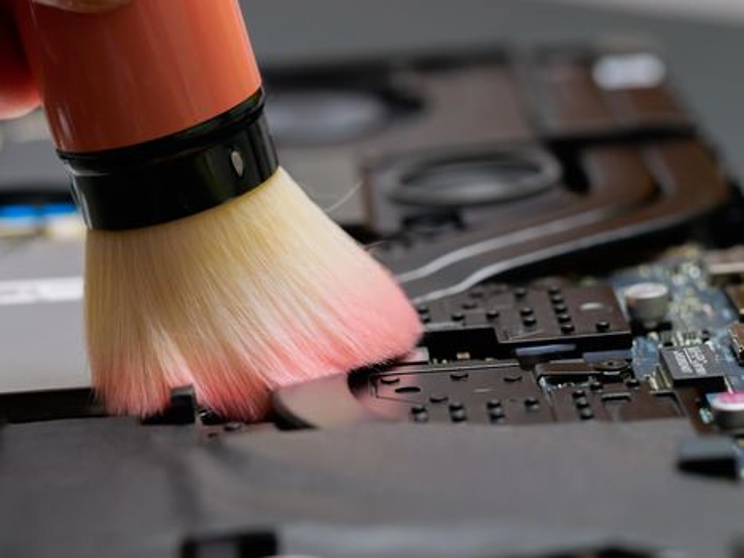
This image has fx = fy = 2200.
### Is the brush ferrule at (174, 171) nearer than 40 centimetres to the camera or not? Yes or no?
Yes

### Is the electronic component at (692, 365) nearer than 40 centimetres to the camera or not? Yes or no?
Yes

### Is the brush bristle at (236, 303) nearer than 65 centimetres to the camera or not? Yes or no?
Yes

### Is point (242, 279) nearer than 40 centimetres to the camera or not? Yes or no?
Yes

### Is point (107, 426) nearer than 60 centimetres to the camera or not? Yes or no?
Yes

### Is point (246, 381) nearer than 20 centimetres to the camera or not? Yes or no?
No

